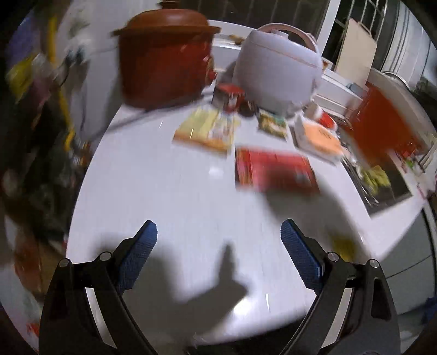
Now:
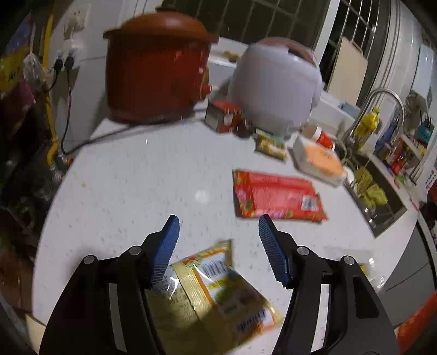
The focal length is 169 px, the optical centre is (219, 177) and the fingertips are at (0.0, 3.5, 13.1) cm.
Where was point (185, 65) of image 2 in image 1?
[190, 56]
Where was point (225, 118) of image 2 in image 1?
[230, 101]
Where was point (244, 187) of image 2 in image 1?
[244, 164]
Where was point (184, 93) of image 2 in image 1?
[191, 80]
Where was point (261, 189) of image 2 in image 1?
[259, 165]
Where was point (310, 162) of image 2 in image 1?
[307, 140]
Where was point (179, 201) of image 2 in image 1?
[188, 178]
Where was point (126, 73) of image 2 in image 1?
[137, 65]
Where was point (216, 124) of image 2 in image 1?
[222, 106]
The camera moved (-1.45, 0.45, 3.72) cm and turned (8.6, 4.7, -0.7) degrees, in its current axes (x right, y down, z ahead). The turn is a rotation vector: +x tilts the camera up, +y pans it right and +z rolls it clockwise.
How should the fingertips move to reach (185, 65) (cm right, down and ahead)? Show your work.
Match in image 1: (190, 56)
Lens distortion: too large to triangulate
Estimated depth ≈ 22.0 cm
Right of the camera ≈ -5.5 cm
Down from the camera ≈ -17.7 cm
Offset = (right, down, depth) − fingertips = (-5.5, -17.7, 22.0) − (0.0, 3.5, 13.1) = (-5.5, -21.2, 8.9) cm
Between the fingers? no
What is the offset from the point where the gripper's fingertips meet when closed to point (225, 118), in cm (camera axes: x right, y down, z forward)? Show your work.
Match in image 1: (230, 101)
Lens distortion: too large to triangulate
Estimated depth ≈ 29.4 cm
Right of the camera ≈ 1.0 cm
Down from the camera ≈ -10.7 cm
Offset = (right, down, depth) − fingertips = (1.0, -10.7, 29.4) − (0.0, 3.5, 13.1) = (1.0, -14.2, 16.3) cm
Between the fingers? no
